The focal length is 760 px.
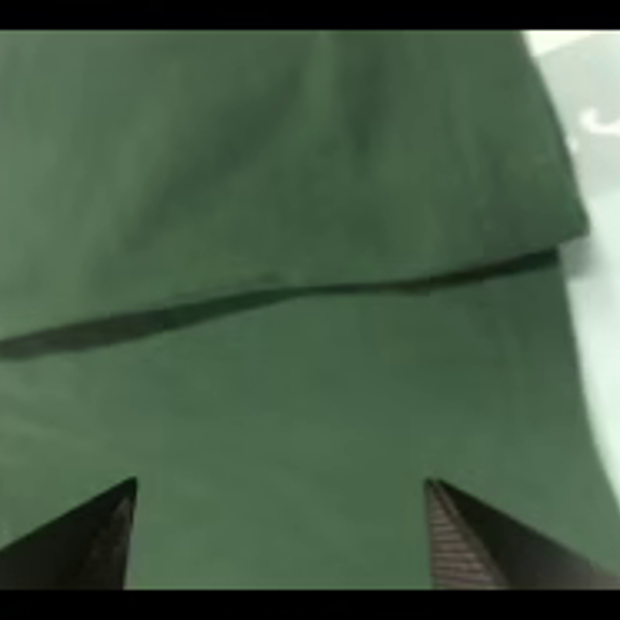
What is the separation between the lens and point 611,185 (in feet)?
0.618

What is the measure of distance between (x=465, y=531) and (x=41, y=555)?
0.088 m

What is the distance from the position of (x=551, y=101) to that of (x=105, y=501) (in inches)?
5.59

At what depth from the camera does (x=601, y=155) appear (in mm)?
188

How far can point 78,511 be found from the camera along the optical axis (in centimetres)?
16.4

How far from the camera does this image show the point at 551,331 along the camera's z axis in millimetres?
208

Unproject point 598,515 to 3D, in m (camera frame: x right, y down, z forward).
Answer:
(0.080, 0.057, 0.214)

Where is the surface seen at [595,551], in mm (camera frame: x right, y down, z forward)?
(80, 68, 216)

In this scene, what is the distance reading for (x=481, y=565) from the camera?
0.515ft

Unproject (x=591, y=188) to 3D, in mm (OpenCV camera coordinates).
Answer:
(68, -29, 191)

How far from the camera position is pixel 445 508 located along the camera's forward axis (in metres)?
0.177

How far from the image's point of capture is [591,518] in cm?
21.5

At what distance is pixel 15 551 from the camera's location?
0.141 meters

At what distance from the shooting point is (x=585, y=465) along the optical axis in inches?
8.38
